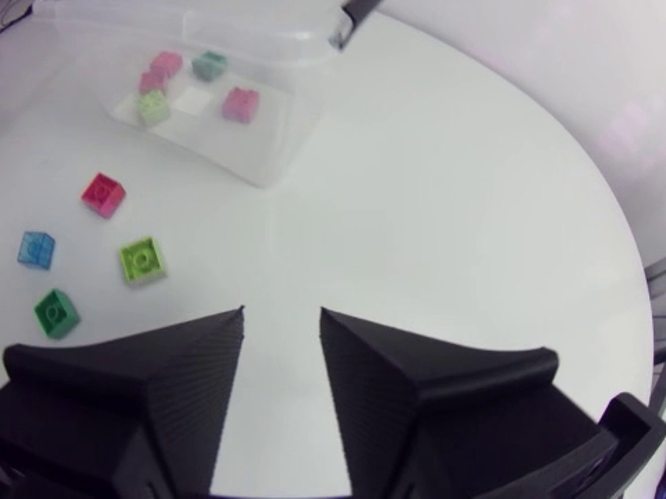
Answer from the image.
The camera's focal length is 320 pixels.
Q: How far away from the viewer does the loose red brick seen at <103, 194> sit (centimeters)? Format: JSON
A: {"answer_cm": 22.8}
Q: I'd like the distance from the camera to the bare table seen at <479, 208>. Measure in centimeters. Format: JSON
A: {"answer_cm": 33.9}
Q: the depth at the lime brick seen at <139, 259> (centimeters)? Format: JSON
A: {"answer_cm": 22.3}
